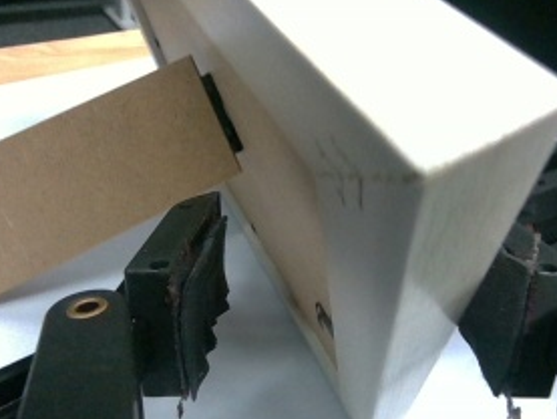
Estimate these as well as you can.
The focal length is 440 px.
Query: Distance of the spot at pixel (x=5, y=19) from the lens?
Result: 1625 millimeters
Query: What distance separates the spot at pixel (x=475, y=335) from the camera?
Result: 86 millimeters
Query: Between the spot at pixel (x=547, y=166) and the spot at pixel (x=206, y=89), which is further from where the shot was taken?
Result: the spot at pixel (x=547, y=166)
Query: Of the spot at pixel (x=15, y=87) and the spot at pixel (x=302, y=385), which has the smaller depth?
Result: the spot at pixel (x=302, y=385)
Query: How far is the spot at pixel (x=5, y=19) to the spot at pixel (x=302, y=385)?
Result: 1904 millimeters
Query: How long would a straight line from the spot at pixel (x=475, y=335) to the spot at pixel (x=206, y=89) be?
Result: 110 millimeters
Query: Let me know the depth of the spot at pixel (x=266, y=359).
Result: 222 millimeters
